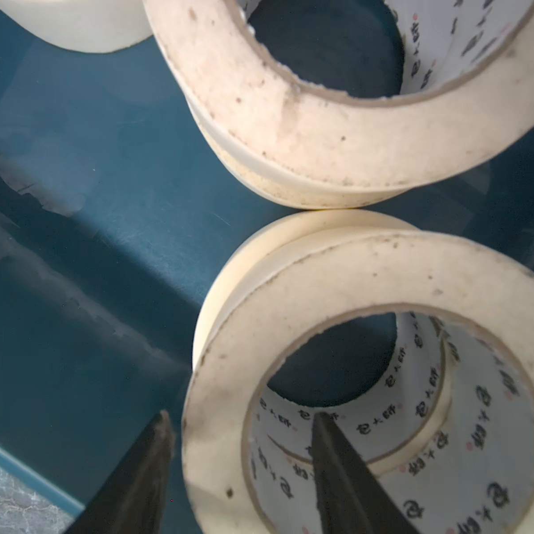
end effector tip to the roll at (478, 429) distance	0.08 m
